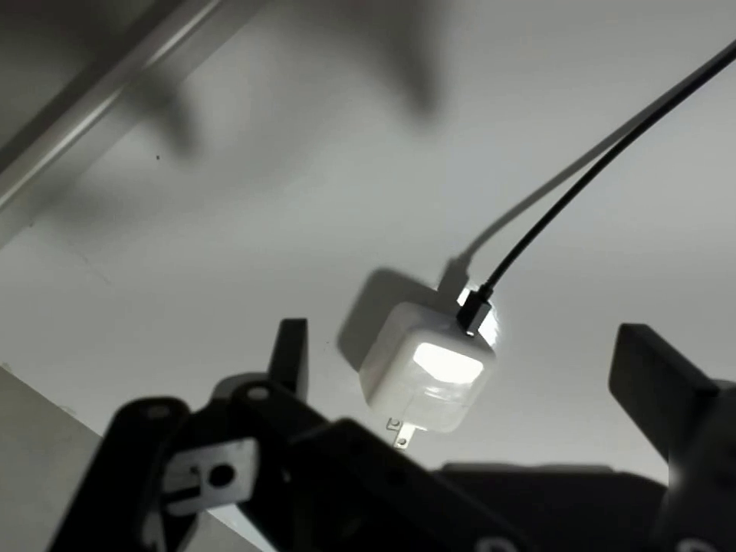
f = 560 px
Estimate the camera's range to the white charger block.
[A] 13.0 inches
[B] 9.0 inches
Answer: B
How much jaw opening does the white charger block require?
[A] 1.9 inches
[B] 3.0 inches
Answer: A
